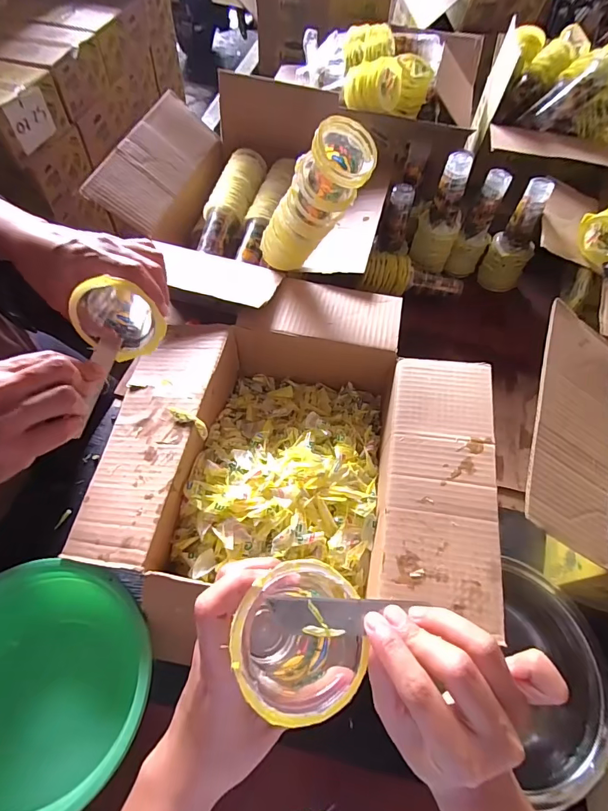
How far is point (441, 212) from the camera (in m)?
0.718
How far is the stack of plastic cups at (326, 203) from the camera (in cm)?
54.0
